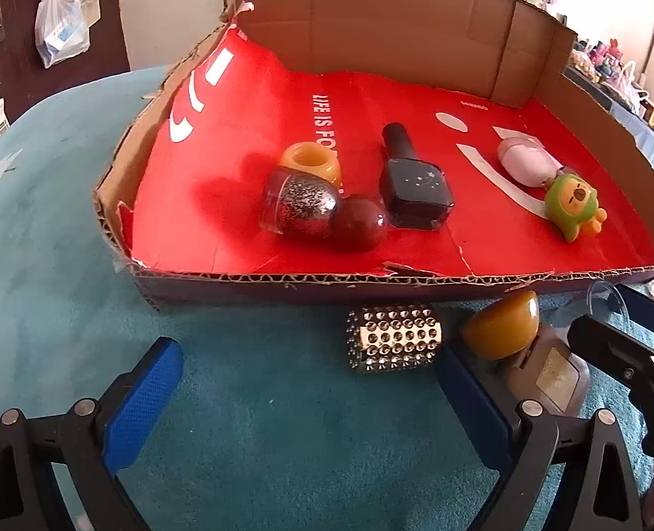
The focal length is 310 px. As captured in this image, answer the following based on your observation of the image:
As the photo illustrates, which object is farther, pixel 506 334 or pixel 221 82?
pixel 221 82

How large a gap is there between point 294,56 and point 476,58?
195mm

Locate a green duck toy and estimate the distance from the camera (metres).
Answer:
(571, 207), 0.153 metres

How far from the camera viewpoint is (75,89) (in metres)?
0.277

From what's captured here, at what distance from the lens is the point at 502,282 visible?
0.096 m

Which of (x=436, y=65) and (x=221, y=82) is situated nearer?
(x=221, y=82)

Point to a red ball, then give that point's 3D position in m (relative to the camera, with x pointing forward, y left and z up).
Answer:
(359, 223), at (0.131, -0.014, 0.018)

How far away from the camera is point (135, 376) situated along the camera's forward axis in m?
0.078

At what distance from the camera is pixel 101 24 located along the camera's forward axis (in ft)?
2.207

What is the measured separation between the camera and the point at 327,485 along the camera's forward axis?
0.088 meters

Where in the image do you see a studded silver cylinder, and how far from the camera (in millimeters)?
(393, 341), 104 millimeters

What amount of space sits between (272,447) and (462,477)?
2.91 inches

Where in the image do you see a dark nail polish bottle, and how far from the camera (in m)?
(416, 184), 0.147 m

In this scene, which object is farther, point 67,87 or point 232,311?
point 67,87

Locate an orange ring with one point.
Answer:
(310, 162)

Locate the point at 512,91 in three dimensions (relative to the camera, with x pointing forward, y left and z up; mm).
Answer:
(277, -226, 203)

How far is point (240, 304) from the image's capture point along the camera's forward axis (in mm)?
123

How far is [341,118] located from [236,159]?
4.02 inches

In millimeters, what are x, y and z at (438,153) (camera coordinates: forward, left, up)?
(201, -81, 78)

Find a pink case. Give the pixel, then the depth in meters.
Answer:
(526, 162), 0.184 meters

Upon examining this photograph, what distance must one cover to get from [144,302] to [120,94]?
0.288m

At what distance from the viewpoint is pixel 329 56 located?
0.256m

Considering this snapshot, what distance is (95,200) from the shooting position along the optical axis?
7.0 centimetres
